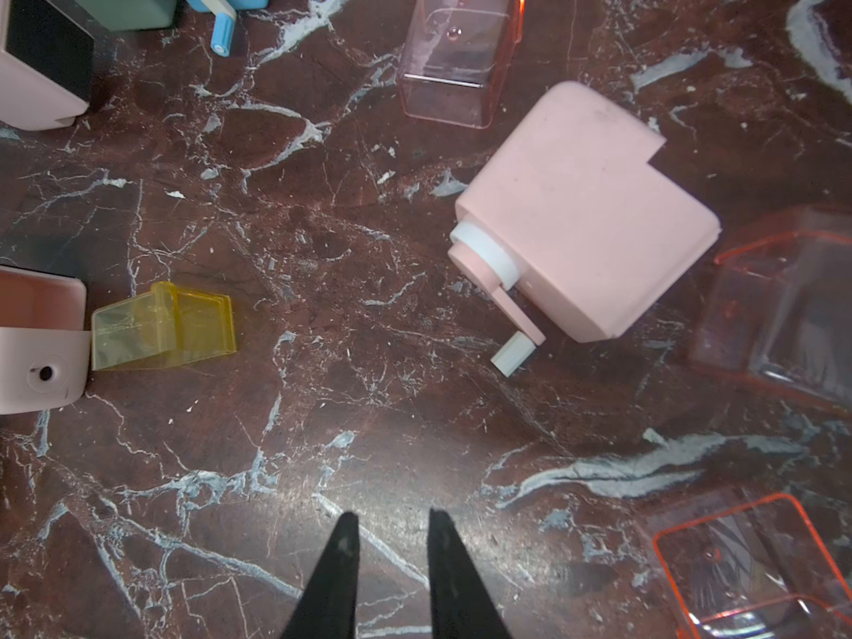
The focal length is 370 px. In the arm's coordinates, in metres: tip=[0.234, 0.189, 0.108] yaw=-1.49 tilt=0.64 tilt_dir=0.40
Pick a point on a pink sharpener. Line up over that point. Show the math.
Pink sharpener: pixel (584, 215)
Where the gripper would land: (436, 455)
Gap right in the picture ~ 0.060 m
Gap up in the picture ~ 0.090 m
Picture right, in the arm's axes = (cos(yaw), sin(yaw)) = (cos(-1.49), sin(-1.49)) = (0.081, -0.997)
Picture up, in the arm's axes = (-sin(yaw), cos(yaw)) = (0.997, 0.081)
Move = gap right * picture right + gap up * picture up = 0.060 * (0.081, -0.997) + 0.090 * (0.997, 0.081) = (0.095, -0.053) m
New position = tip + move = (0.234, 0.189) + (0.095, -0.053) = (0.329, 0.136) m
Length of the move = sqrt(0.095**2 + (-0.053)**2) = 0.109 m
Lined up before moving (within 0.02 m)? 0.109 >= 0.02, so no
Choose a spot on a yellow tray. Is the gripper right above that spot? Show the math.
Yellow tray: pixel (167, 327)
Where the gripper would land: (436, 455)
Gap right in the picture ~ -0.126 m
Gap up in the picture ~ 0.058 m
Picture right, in the arm's axes = (cos(yaw), sin(yaw)) = (cos(-1.49), sin(-1.49)) = (0.081, -0.997)
Picture up, in the arm's axes = (-sin(yaw), cos(yaw)) = (0.997, 0.081)
Move = gap right * picture right + gap up * picture up = -0.126 * (0.081, -0.997) + 0.058 * (0.997, 0.081) = (0.048, 0.130) m
New position = tip + move = (0.234, 0.189) + (0.048, 0.130) = (0.282, 0.319) m
Length of the move = sqrt(0.048**2 + 0.130**2) = 0.139 m
Lined up (within 0.02 m)? 0.139 >= 0.02, so no
